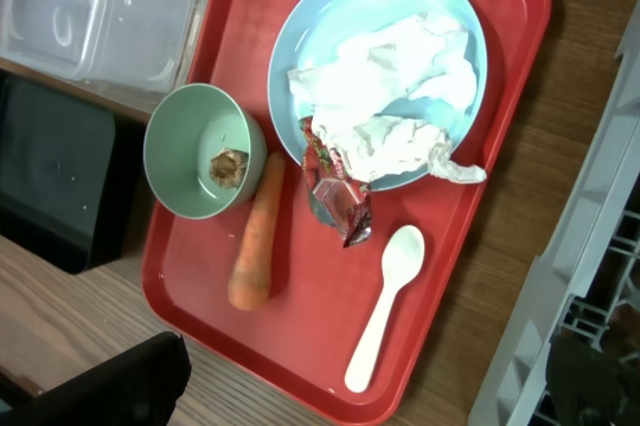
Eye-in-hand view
Relative to my fingers, the carrot at pixel (251, 273) is on my left.
Straight-line range from the fingertips to the red wrapper at pixel (336, 200): 22 cm.
As shown by the wrist cam, the gripper reaches the white tissue at pixel (401, 60) in aim by moving up.
